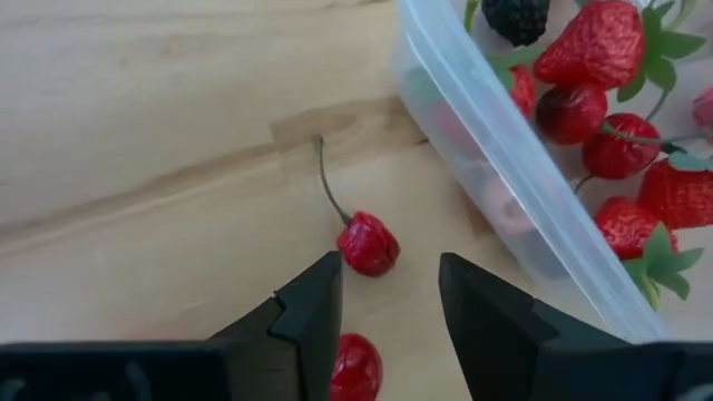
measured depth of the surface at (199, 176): 12.6 cm
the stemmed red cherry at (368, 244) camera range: 13.0 cm
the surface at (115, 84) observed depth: 11.9 cm
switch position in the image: switch not found
